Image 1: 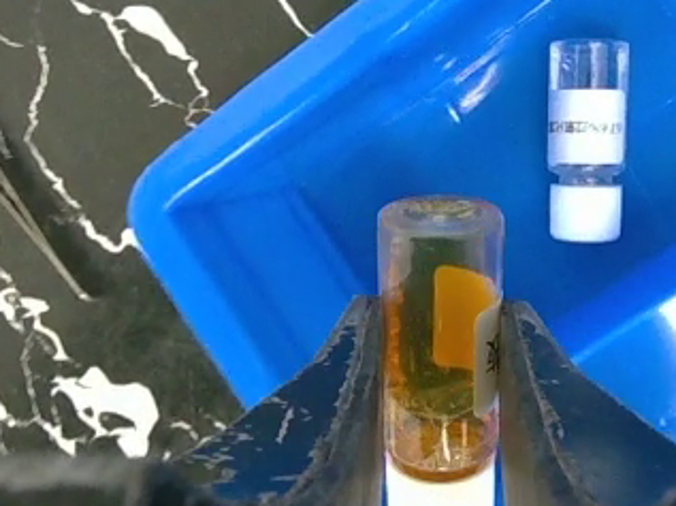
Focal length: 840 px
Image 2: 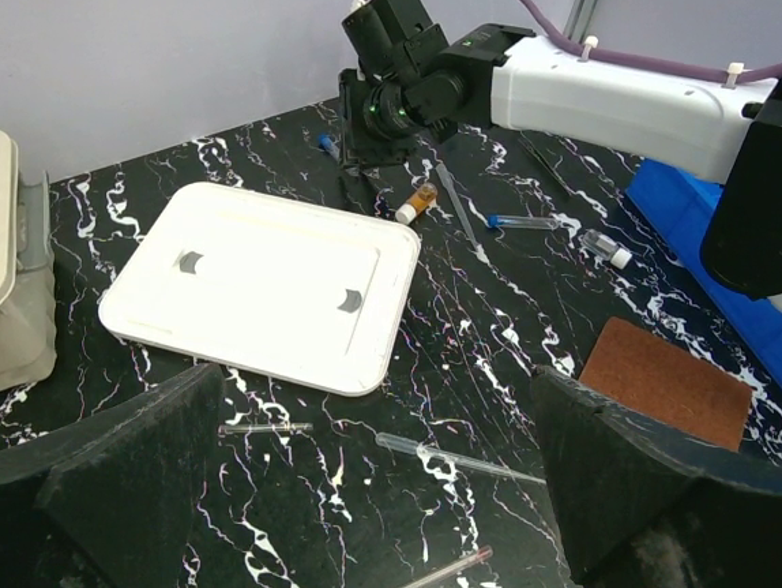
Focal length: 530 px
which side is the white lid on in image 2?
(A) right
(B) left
B
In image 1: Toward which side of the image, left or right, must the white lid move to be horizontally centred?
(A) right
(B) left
B
